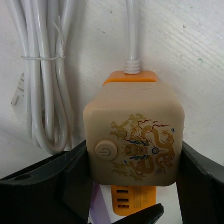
Prompt: Is the beige cube plug at 133,140 more than 10 cm in width?
Response: No.

Prompt: the depth at the orange socket strip at 131,76 (cm)?
Response: 16 cm.

Prompt: How far does the camera sit from the beige cube plug at 133,140 (cm)?
Response: 11 cm.

